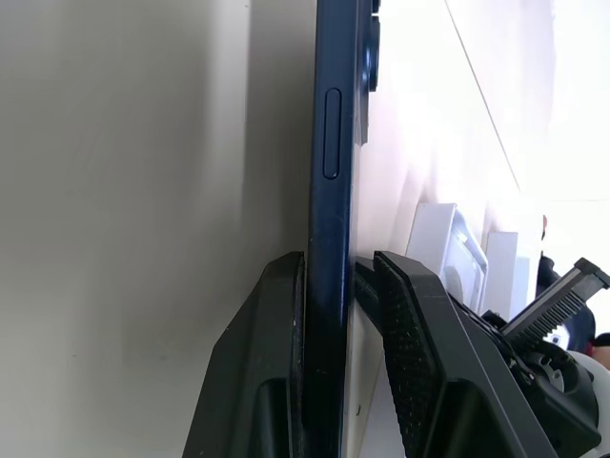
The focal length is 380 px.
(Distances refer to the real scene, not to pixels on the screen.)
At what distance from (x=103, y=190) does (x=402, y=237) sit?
15.8 cm

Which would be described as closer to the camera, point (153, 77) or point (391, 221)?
point (153, 77)

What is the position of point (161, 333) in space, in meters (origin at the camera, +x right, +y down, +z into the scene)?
(-0.035, 0.025, 0.091)

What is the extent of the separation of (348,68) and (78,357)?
83 mm

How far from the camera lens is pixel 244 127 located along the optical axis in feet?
0.362

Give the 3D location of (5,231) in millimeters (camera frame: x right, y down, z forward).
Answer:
(-55, 0, 68)

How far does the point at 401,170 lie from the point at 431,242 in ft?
0.139

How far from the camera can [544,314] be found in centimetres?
17.2

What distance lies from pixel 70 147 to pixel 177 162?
0.024 meters

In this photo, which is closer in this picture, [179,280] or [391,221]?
[179,280]

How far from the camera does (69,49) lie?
0.246ft

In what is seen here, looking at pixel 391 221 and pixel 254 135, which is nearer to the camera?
pixel 254 135

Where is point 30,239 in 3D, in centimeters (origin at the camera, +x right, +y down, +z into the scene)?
(-5.2, 0.2, 7.1)

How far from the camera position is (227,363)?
0.062 meters

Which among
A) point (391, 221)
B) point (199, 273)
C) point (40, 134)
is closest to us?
point (40, 134)

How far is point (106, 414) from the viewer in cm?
8.3

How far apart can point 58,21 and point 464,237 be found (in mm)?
238

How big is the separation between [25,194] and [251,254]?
0.187 ft

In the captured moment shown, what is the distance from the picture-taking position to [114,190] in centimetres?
8.2

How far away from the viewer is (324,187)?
0.078m

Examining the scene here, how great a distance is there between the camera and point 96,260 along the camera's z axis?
0.080 m

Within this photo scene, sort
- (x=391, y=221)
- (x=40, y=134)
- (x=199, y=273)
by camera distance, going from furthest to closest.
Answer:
(x=391, y=221)
(x=199, y=273)
(x=40, y=134)

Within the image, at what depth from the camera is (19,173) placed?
6.9 centimetres
